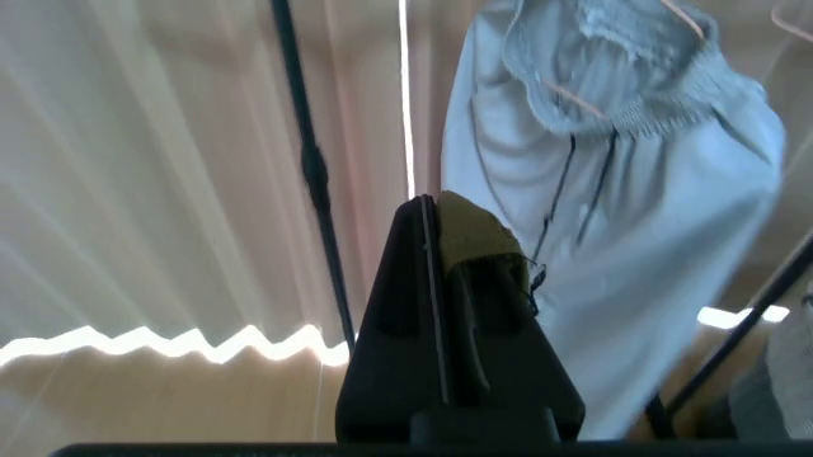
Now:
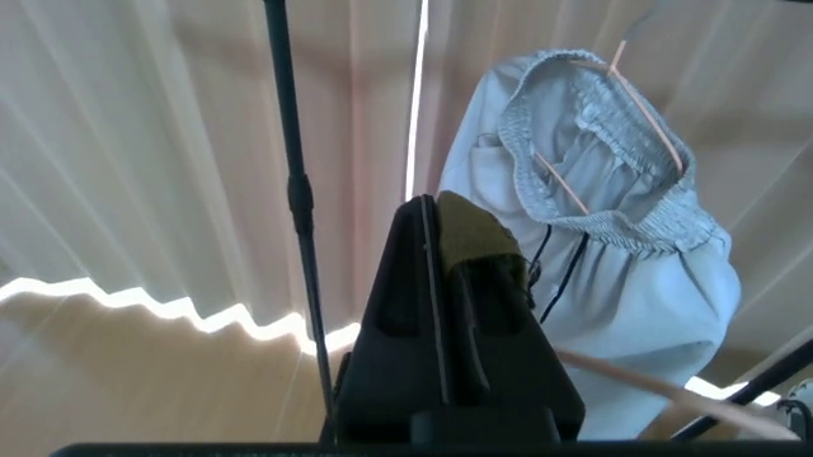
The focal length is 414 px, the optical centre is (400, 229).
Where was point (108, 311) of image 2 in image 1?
[113, 360]
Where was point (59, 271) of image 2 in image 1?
[55, 324]
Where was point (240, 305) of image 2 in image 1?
[251, 326]
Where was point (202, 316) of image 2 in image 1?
[213, 345]
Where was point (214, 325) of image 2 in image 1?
[226, 354]
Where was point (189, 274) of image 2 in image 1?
[193, 303]
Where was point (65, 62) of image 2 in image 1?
[33, 91]
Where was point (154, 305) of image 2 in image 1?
[161, 343]
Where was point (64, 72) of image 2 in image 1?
[33, 102]
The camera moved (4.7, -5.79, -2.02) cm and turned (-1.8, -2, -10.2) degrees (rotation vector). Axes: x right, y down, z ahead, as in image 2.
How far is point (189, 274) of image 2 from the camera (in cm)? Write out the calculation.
Same point in image 1: (193, 303)
Lens distortion: small
With the camera's turn undone = (193, 303) rotated by (1.8, 2, 10.2) degrees = (203, 253)
Disparity in y = 253 - 274 = -21 px
Pixels from centre = 253 - 229 = 24 px
Depth = (focal length * move down - pixels from centre * move ahead) / disparity = (414 * (-5.79) - 24 * (-2.02)) / (-21) = (-2397.06 - (-48.48)) / (-21) = -2348.58 / (-21) = 111.8 cm
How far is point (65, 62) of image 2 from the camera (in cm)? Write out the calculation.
Same point in image 1: (33, 91)
Lens distortion: small
With the camera's turn undone = (33, 91) rotated by (1.8, 2, 10.2) degrees = (84, 20)
Disparity in y = 20 - 62 = -42 px
Pixels from centre = 20 - 229 = -209 px
Depth = (focal length * move down - pixels from centre * move ahead) / disparity = (414 * (-5.79) - (-209) * (-2.02)) / (-42) = (-2397.06 - 422.18) / (-42) = -2819.24 / (-42) = 67.1 cm
